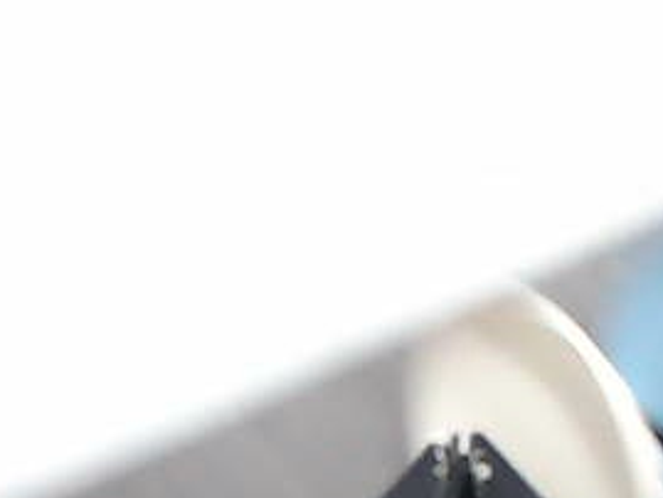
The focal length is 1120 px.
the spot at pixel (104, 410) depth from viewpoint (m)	0.878
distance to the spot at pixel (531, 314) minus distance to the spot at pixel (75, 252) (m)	-0.277
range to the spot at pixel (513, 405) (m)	0.606
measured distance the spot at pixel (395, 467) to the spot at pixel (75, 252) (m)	0.276
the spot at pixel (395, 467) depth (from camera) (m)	0.808
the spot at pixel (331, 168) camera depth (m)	0.912
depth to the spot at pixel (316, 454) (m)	0.842
